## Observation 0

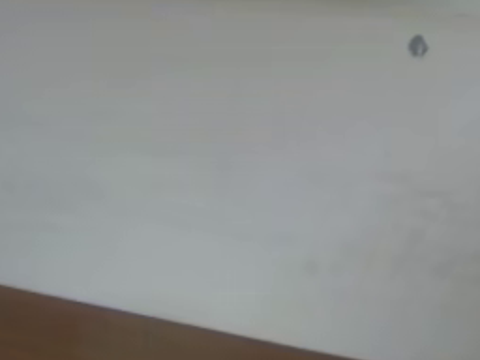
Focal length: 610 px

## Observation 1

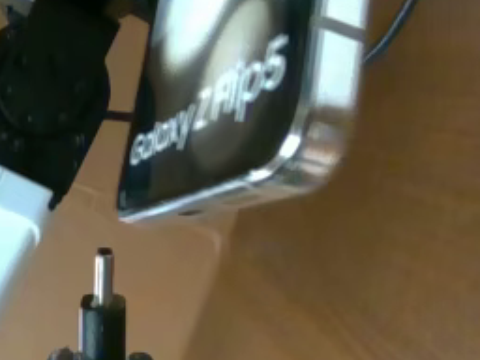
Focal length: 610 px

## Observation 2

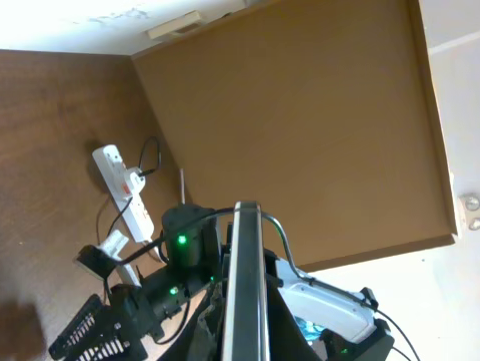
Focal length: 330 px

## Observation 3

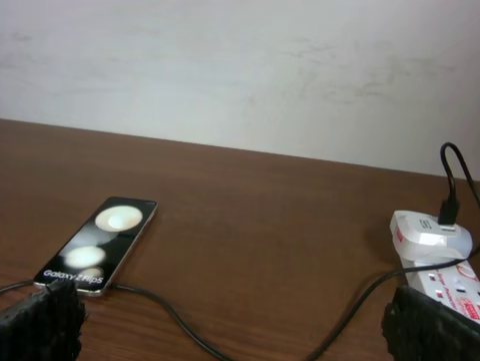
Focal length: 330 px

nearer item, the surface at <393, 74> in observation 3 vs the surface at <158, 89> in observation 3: the surface at <393, 74> in observation 3
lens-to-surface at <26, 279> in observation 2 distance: 41.4 cm
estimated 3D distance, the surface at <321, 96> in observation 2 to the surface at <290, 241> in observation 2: 47.3 cm
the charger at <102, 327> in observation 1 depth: 8.6 cm
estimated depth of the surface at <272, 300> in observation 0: 66.3 cm
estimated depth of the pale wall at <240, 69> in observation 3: 57.0 cm
